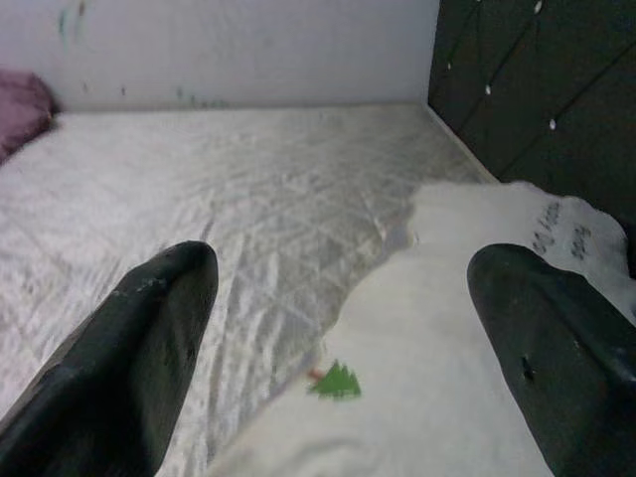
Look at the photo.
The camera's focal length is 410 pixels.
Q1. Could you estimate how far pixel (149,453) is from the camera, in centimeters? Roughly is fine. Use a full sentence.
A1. Pixel (149,453) sits 7 cm from the camera.

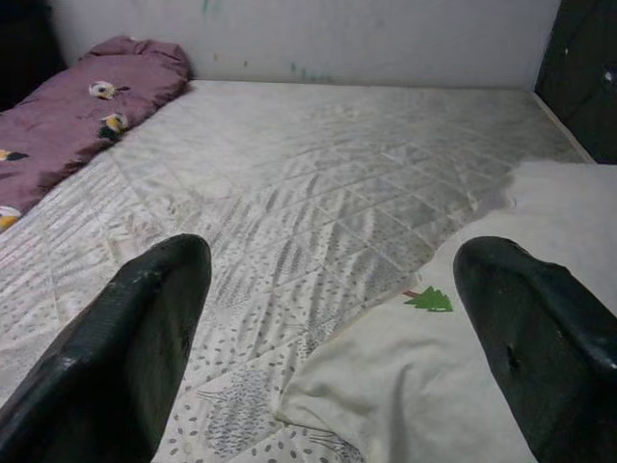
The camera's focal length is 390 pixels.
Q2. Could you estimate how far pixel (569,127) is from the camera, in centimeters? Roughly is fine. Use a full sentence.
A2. Pixel (569,127) sits 103 cm from the camera.

